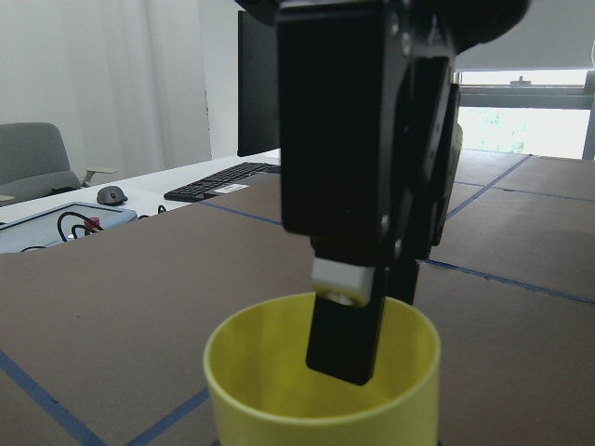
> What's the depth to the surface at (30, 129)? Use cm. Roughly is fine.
186 cm or so.
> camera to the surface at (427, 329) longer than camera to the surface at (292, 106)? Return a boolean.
True
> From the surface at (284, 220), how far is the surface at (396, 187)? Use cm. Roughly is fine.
Somewhere around 3 cm.
